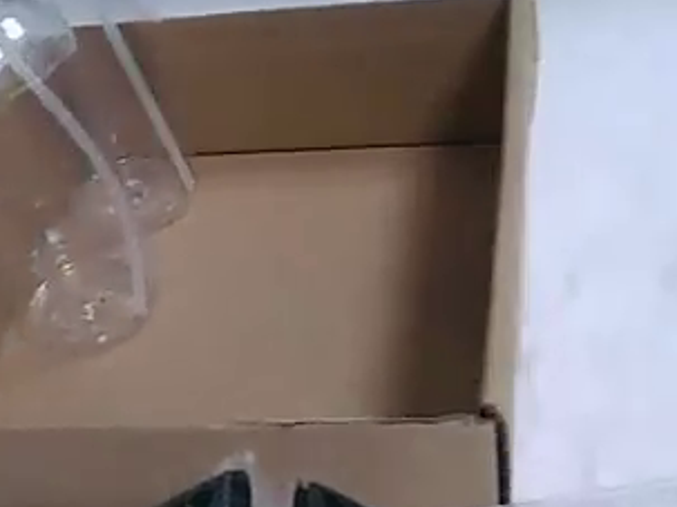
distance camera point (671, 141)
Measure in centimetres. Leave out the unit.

35

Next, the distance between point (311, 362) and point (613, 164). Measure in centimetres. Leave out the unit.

13

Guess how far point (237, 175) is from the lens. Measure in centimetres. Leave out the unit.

35

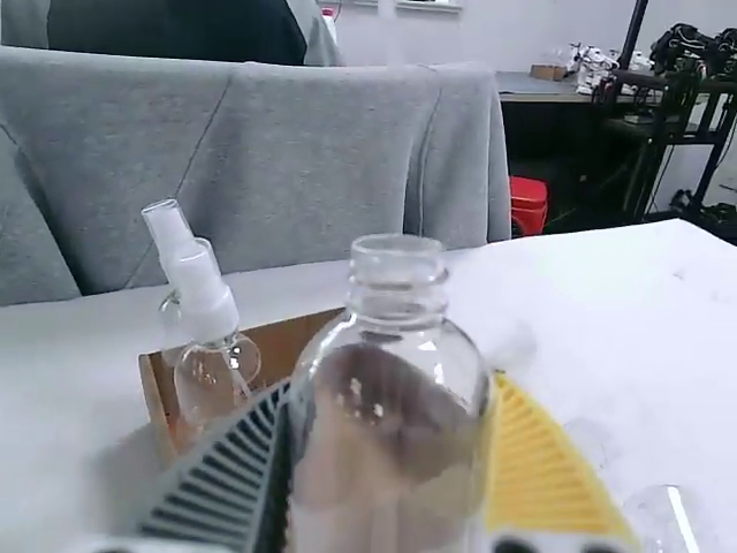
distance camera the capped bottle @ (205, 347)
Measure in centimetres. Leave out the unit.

25

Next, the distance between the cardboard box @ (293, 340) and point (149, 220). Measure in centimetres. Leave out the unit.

14

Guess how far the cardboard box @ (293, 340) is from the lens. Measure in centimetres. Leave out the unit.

37

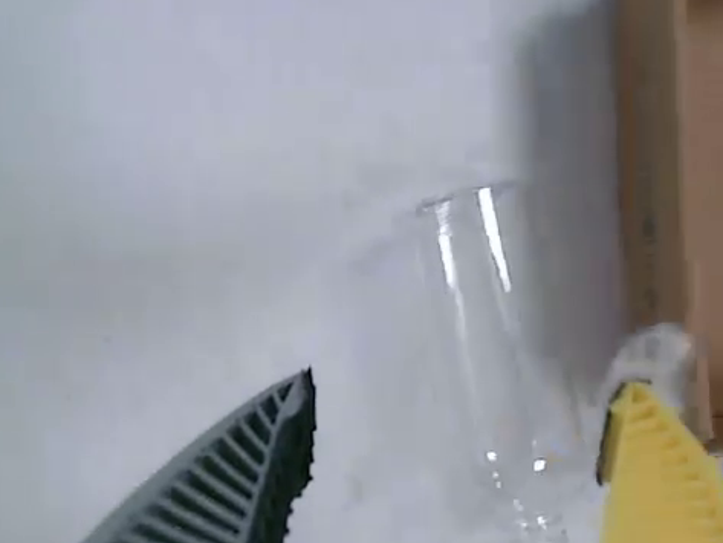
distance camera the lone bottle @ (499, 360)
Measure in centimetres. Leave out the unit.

23

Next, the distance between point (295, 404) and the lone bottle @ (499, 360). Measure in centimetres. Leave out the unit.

13

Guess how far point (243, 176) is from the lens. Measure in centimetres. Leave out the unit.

25

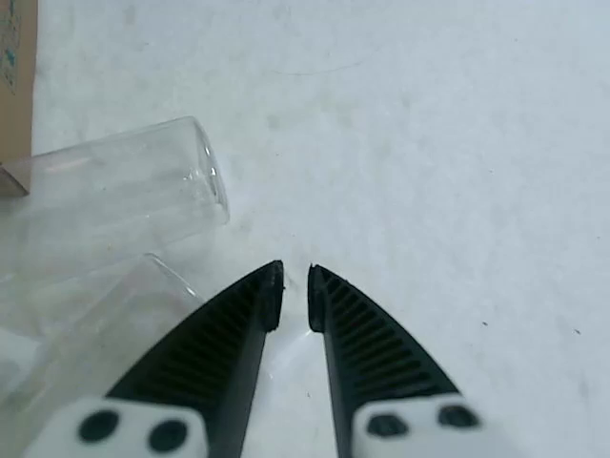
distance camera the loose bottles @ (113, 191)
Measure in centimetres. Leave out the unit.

18

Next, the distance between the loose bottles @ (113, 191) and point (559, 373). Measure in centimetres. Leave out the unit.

21

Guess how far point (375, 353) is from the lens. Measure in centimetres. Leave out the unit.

10

